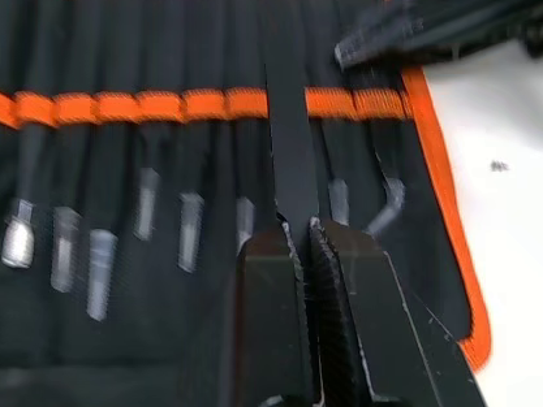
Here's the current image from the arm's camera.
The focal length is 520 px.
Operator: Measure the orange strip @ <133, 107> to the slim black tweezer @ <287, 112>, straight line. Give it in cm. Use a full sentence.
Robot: Between the orange strip @ <133, 107> and the slim black tweezer @ <287, 112>, the distance is 8 cm.
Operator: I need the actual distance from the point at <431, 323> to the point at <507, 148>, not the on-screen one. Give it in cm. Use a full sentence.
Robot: Taking depth into account, the point at <431, 323> and the point at <507, 148> are 14 cm apart.
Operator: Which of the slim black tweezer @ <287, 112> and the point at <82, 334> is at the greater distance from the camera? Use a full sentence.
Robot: Ranking the slim black tweezer @ <287, 112> and the point at <82, 334> by depth, the farther comes out as the point at <82, 334>.
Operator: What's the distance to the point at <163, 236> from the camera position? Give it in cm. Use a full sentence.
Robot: From where the picture was taken, the point at <163, 236> is about 16 cm away.
